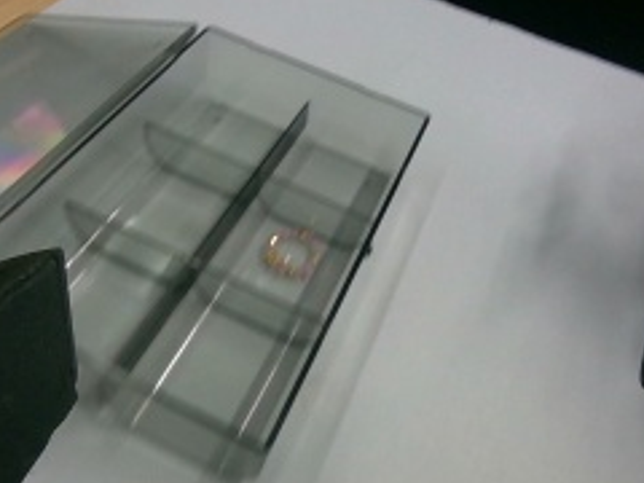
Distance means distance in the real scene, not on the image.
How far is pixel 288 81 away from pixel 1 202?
0.151 meters

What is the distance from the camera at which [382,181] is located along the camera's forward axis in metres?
0.307

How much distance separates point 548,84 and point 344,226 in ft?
0.726

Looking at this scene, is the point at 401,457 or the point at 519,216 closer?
the point at 401,457

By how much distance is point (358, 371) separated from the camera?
0.800 ft

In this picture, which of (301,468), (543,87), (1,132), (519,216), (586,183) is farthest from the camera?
(543,87)

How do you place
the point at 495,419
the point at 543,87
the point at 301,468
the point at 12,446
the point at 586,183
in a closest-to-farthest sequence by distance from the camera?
the point at 12,446 → the point at 301,468 → the point at 495,419 → the point at 586,183 → the point at 543,87

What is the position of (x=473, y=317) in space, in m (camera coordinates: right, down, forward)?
(0.070, 0.035, 0.271)

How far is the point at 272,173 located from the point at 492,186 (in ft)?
0.412

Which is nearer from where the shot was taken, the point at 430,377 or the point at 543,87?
the point at 430,377

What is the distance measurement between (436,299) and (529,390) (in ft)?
0.185

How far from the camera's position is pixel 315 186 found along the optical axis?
0.989 ft

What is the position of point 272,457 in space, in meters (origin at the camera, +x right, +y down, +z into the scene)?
(-0.019, 0.081, 0.215)

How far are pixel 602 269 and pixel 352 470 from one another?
17.4 centimetres

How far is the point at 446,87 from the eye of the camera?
0.379 meters

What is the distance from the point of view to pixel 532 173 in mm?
341

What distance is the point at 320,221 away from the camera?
0.888ft

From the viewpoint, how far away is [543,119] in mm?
376

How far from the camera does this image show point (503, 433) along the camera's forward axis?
23.8 centimetres

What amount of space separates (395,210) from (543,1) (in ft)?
0.977

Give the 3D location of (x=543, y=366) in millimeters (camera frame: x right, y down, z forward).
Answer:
(99, 56, 262)

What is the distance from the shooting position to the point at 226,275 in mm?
257

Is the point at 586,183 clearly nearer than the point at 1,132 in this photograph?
No
